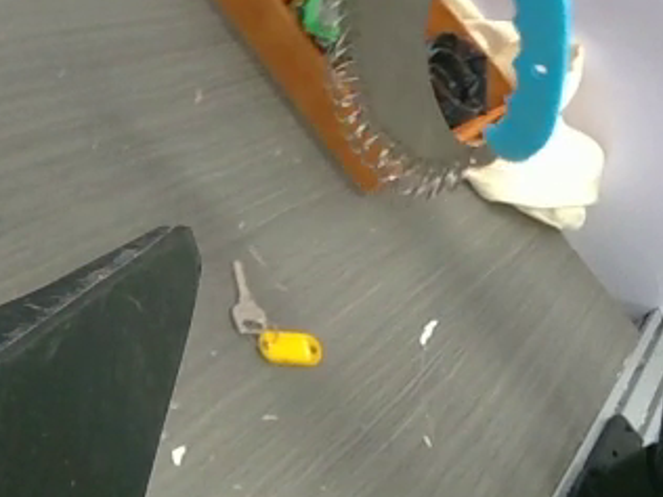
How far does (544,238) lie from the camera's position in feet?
2.687

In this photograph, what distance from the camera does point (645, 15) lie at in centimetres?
78.9

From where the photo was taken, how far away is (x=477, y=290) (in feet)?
2.311

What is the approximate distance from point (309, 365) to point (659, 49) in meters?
0.509

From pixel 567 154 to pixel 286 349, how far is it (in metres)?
0.407

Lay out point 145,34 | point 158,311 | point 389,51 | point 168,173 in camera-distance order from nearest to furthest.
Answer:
point 158,311, point 389,51, point 168,173, point 145,34

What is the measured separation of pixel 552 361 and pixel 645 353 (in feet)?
0.541

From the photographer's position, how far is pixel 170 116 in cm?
59.4

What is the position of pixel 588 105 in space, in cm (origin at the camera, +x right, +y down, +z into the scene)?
(27.7, -15.3, 85.4)

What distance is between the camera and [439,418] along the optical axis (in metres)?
0.593

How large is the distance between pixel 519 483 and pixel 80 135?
1.271 ft

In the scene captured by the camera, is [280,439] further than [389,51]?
Yes

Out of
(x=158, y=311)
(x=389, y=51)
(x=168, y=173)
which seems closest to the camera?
(x=158, y=311)

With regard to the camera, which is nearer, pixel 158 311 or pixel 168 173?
pixel 158 311

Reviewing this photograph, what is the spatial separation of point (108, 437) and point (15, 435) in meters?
0.025

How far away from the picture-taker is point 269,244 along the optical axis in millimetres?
586

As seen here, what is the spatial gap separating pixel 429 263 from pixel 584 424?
0.191 meters

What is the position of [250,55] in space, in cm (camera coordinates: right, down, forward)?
(-6.7, -16.1, 68.7)

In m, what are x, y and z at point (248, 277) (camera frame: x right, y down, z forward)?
(-0.053, 0.018, 0.557)

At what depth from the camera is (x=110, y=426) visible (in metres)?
0.119

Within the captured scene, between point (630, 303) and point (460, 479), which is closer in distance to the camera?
point (460, 479)

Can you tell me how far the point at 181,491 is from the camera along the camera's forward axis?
453 mm

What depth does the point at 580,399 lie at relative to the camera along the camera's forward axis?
0.708m
